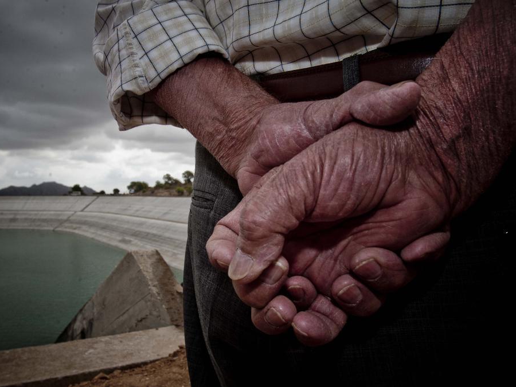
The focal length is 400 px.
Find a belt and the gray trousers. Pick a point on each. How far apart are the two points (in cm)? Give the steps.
Belt: pixel (355, 71), depth ~ 40.5 cm
Gray trousers: pixel (412, 319), depth ~ 35.7 cm
Gap across the image ~ 23.7 cm
Depth gap = 40.5 - 35.7 = 4.8 cm
Distance = sqrt(gap across the image**2 + depth gap**2) = sqrt(23.7**2 + 4.8**2) = 24.2 cm
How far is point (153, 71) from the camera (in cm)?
47.0
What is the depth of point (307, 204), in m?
0.31
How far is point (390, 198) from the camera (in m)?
0.32
